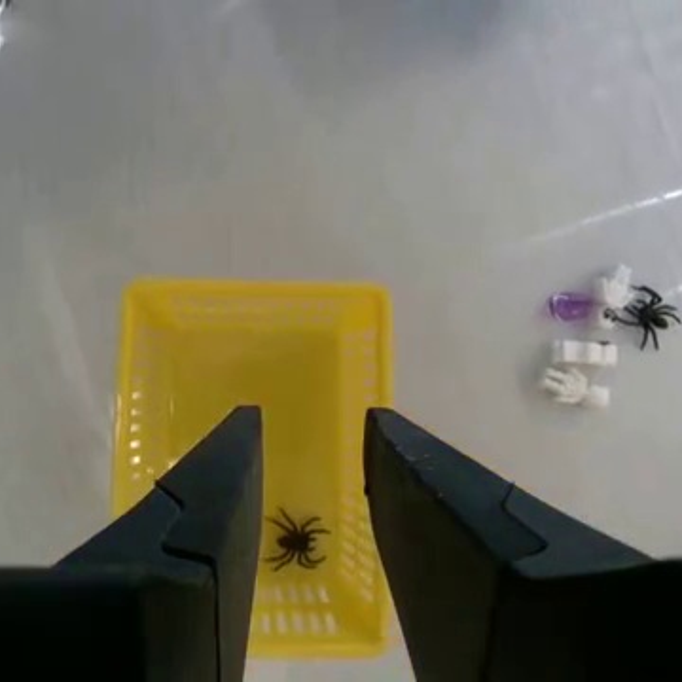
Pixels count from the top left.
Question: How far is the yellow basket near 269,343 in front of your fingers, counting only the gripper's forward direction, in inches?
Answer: 8 in forward.

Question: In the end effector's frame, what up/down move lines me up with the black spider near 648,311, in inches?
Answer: The gripper should go 2 in down.

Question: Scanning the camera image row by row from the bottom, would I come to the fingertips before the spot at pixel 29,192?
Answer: Yes.

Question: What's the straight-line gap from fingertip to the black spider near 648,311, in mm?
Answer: 285 mm, roughly.

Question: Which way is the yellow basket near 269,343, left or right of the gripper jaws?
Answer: That's left.

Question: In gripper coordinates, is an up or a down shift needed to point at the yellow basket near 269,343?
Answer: Go down.

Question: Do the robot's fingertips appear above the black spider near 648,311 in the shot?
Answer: No.

